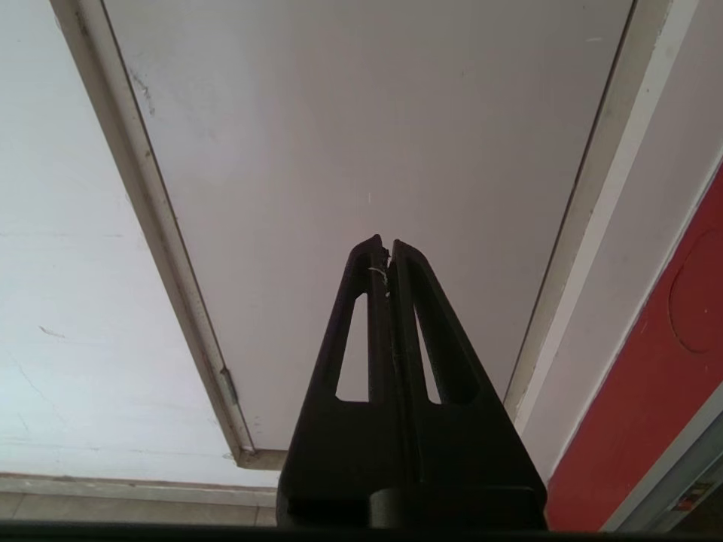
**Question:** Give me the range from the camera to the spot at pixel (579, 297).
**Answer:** 662 mm.

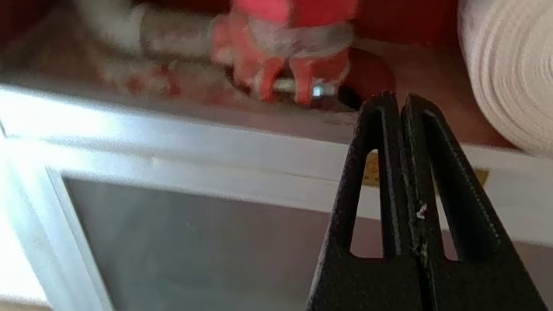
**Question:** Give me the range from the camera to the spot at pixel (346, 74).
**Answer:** 394 mm.

